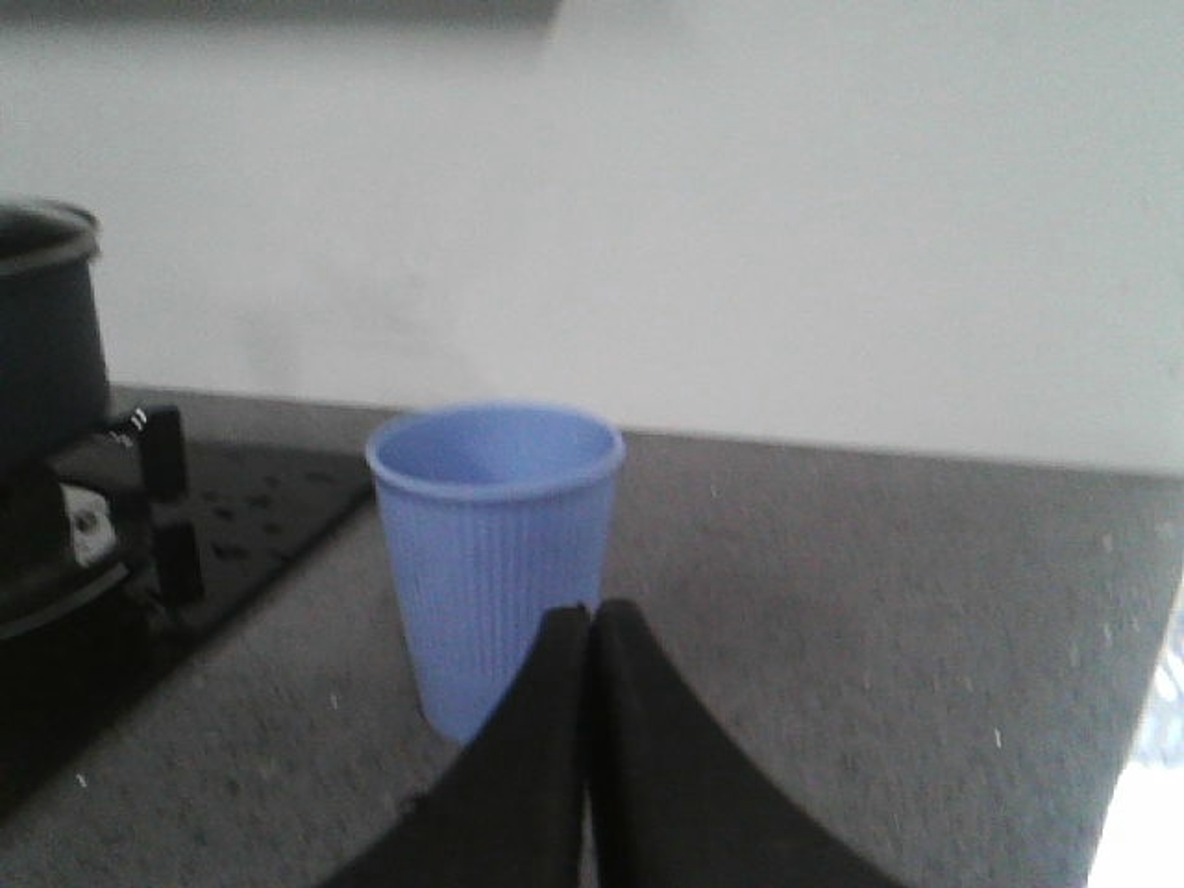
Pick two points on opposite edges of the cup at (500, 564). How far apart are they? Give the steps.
True size ≈ 6.8 cm
Opposite edges: (396, 587), (606, 542)
Size in the image = sqrt((606 - 396)^2 + (587 - 542)^2) = 215 px
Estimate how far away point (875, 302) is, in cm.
54.8
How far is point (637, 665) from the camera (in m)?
0.094
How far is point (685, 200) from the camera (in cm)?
54.7
